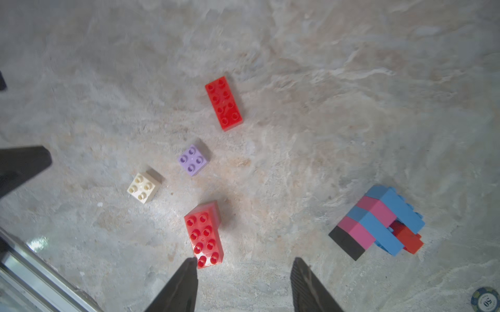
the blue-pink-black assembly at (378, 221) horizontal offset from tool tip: 18 cm to the right
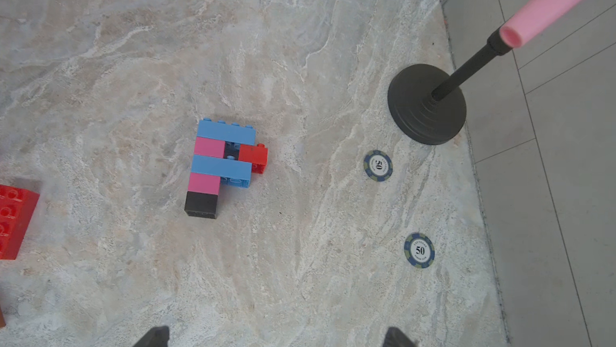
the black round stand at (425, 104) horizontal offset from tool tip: 21 cm to the right
